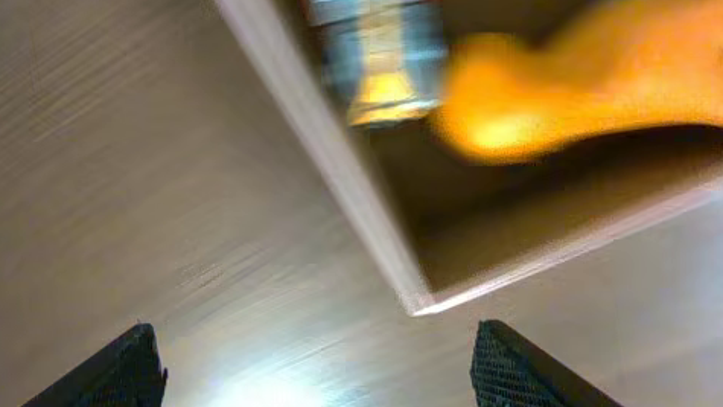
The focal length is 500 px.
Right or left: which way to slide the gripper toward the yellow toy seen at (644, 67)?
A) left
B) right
B
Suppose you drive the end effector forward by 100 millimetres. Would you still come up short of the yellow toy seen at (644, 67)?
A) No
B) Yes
B
